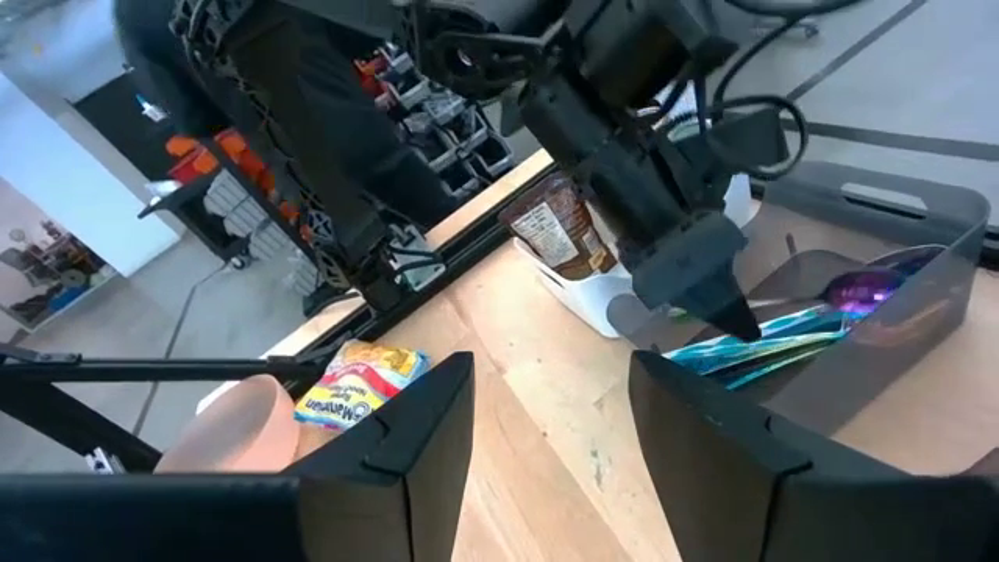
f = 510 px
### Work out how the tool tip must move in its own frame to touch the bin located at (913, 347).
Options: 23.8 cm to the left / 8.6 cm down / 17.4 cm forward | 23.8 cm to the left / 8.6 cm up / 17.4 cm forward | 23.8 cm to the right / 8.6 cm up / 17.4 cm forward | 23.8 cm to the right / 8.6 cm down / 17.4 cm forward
23.8 cm to the right / 8.6 cm down / 17.4 cm forward

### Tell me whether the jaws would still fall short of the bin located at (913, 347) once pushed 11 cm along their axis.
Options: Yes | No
Yes

